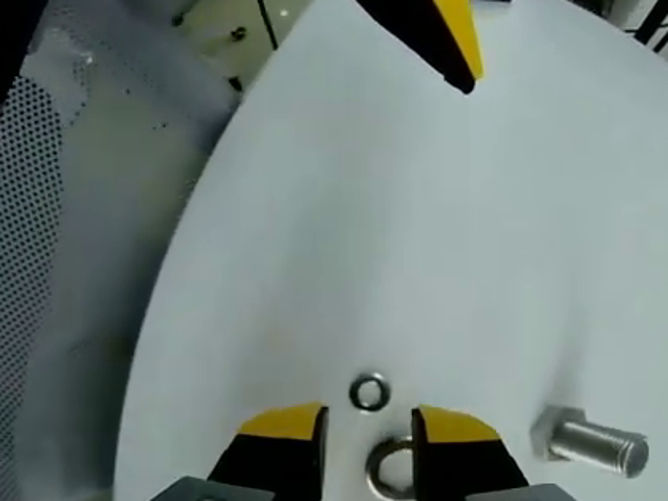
more distant of the surface at (624,191) / the surface at (427,388): the surface at (624,191)
camera-to-surface at (468,275) distance: 16.1 centimeters
the surface at (228,104) z-depth: 20.3 centimeters
the surface at (247,333) camera range: 16.1 centimeters
distance from the surface at (468,275) to the surface at (624,191): 14.6 centimeters
depth at the surface at (194,248): 17.6 centimeters
distance camera to the surface at (183,59): 16.5 centimeters
